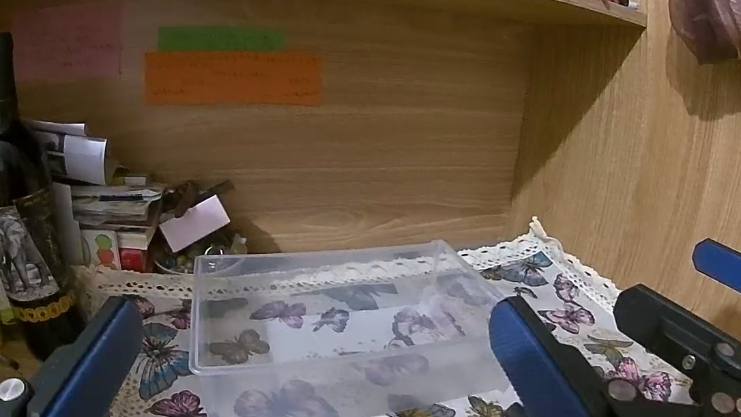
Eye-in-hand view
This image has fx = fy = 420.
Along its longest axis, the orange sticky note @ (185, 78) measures 0.209 m.
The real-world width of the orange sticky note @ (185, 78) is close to 0.060 m.
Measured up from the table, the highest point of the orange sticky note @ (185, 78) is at 0.234 m.
